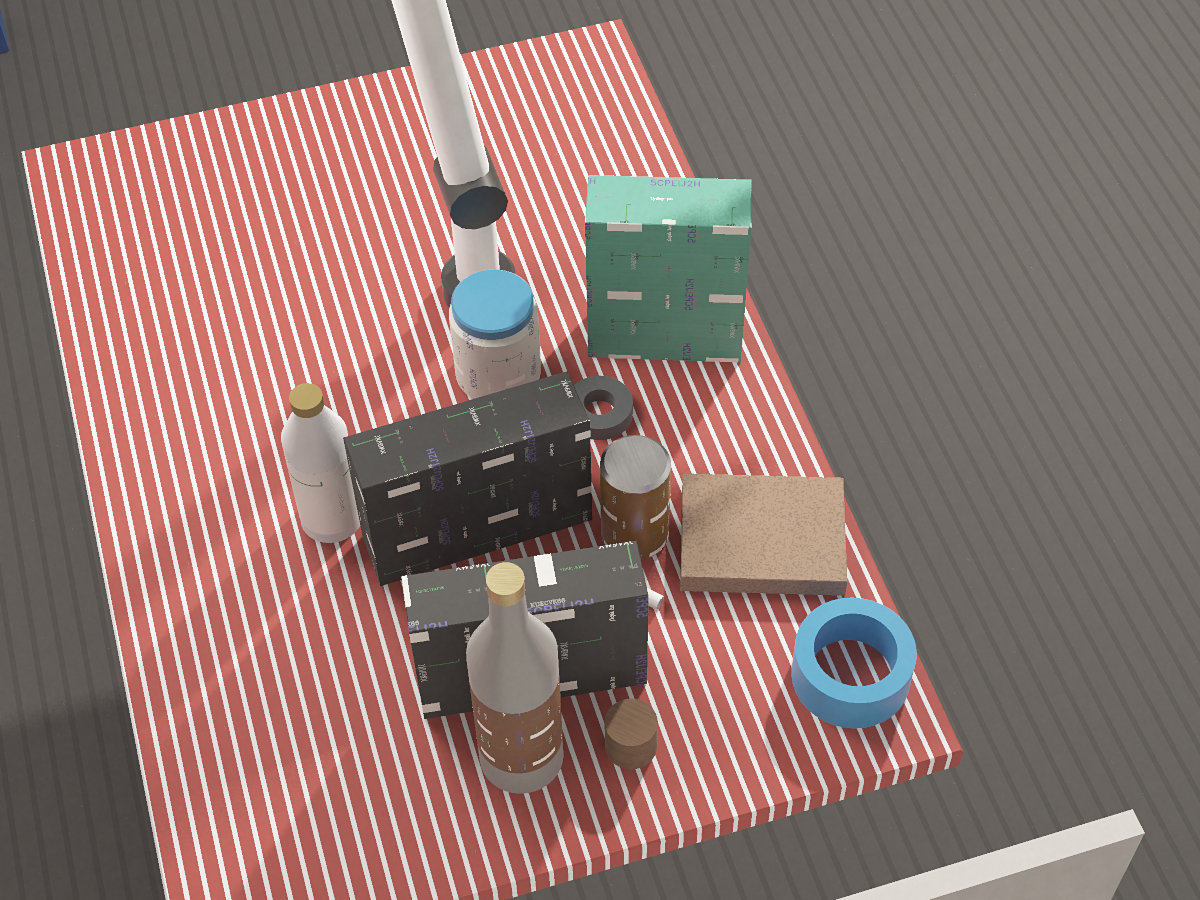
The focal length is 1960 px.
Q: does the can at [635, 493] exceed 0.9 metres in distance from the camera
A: yes
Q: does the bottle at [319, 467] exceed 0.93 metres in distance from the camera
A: yes
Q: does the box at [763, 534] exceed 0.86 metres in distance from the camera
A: yes
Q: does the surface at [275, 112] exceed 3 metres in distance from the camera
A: no
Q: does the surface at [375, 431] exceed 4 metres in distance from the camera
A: no
